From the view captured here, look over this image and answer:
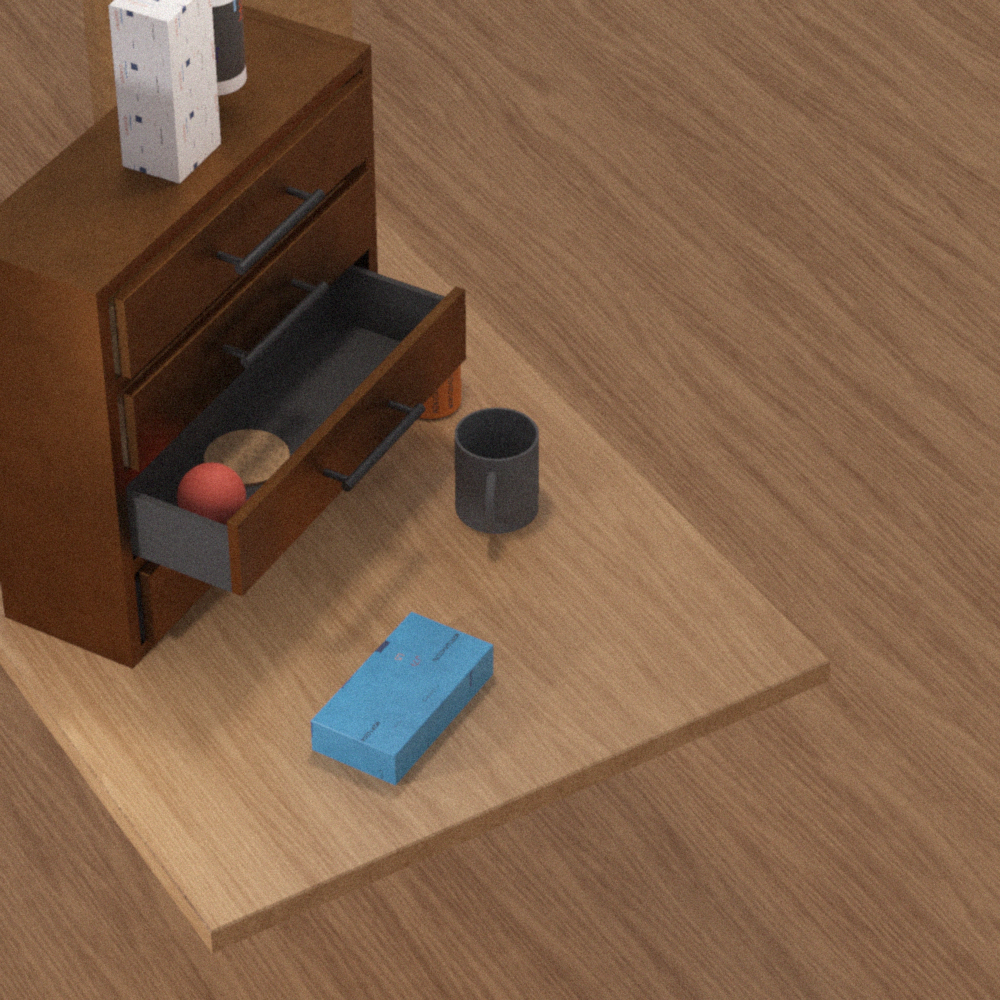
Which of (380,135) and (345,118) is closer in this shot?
(345,118)

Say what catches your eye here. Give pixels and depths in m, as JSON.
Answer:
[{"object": "mug", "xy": [496, 470], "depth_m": 3.397}]

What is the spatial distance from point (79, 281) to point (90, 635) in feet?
1.435

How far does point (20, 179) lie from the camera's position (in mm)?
5112

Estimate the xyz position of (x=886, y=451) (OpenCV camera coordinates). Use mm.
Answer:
(533, -67, 4607)

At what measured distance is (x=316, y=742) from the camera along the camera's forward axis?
3.198 m

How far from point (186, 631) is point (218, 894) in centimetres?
36.2

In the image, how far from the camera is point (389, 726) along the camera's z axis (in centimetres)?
317.6

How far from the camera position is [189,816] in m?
3.141

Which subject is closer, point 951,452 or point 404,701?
point 404,701

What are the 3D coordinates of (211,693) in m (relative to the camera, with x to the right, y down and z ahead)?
(-0.282, 0.189, 3.269)

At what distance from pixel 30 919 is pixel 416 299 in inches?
38.64

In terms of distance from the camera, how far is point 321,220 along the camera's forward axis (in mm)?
3318

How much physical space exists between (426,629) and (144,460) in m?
0.335

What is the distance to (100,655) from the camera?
3.310m

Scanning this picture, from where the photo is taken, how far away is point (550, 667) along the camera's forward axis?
3.297 meters

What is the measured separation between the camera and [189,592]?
3325 mm

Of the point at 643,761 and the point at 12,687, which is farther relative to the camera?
the point at 12,687
